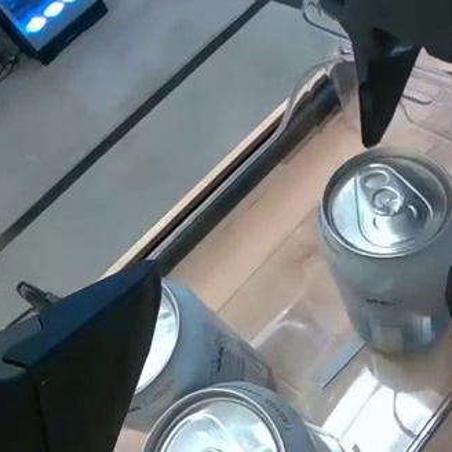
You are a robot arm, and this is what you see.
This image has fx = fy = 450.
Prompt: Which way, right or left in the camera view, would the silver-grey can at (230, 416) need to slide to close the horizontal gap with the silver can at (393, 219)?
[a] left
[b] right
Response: b

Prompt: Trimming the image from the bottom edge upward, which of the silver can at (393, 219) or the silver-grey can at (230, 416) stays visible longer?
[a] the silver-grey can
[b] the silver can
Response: b

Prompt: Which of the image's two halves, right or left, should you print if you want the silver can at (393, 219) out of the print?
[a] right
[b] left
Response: b

